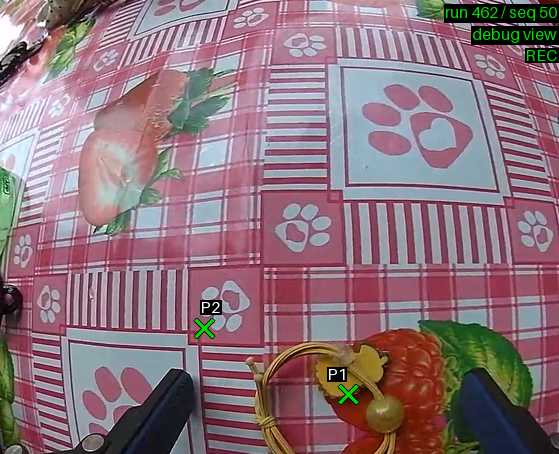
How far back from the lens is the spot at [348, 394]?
It's 3.9 in away.
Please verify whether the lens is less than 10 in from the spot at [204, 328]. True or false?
True
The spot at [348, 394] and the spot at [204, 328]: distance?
The distance is about 2.3 in.
